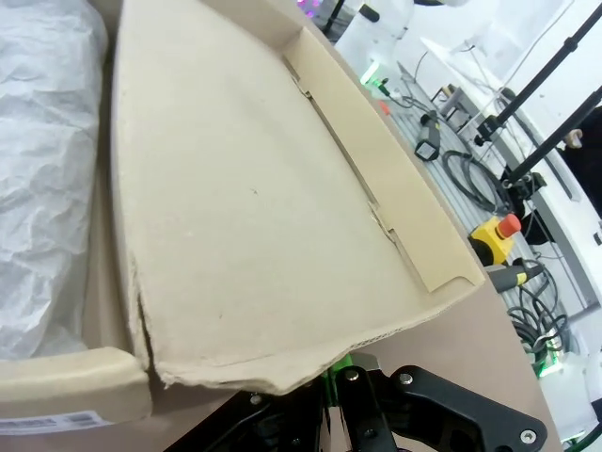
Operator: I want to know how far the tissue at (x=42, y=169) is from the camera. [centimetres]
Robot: 12.2 cm.
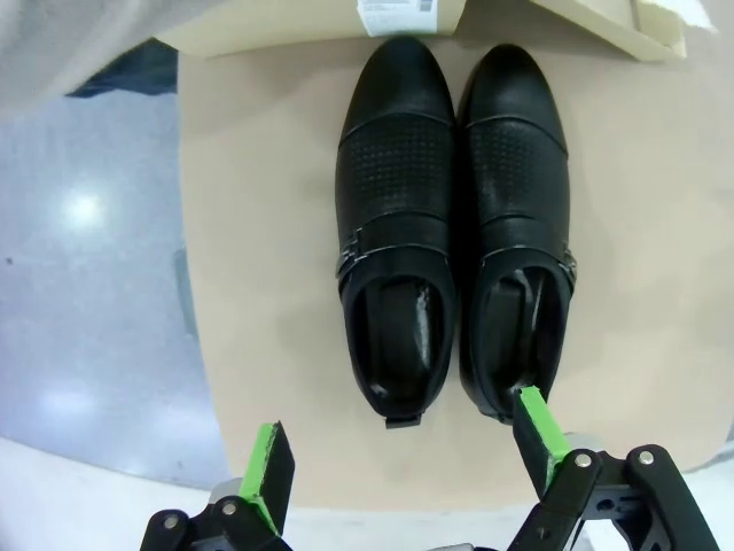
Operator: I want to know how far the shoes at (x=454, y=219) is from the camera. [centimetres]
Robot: 25.7 cm.
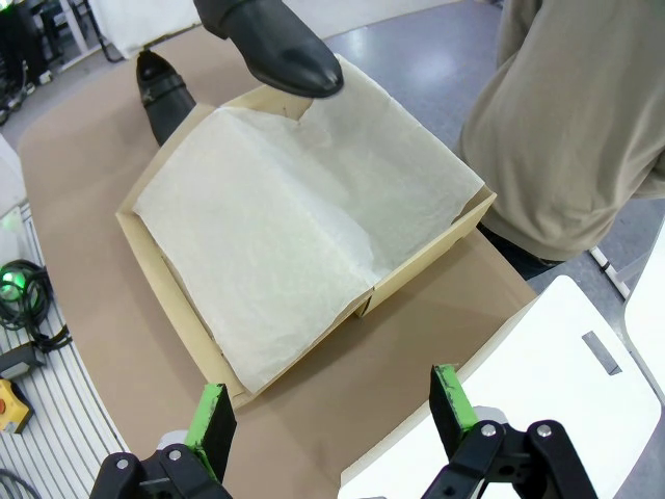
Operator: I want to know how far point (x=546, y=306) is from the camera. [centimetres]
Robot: 36.0 cm.
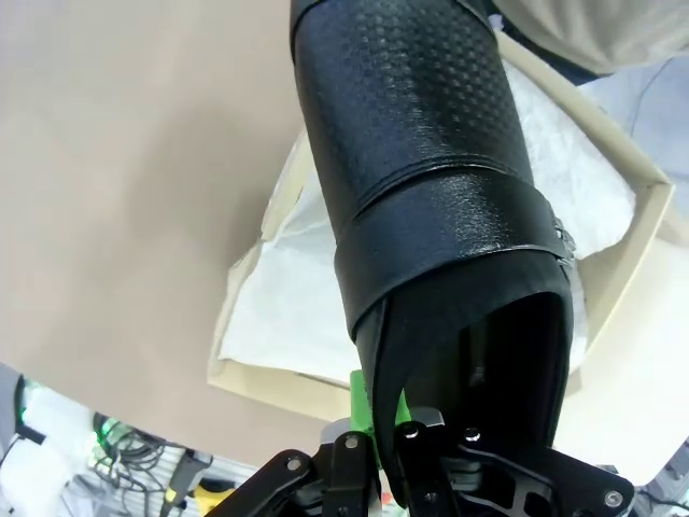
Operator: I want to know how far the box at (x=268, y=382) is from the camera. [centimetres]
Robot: 42.7 cm.
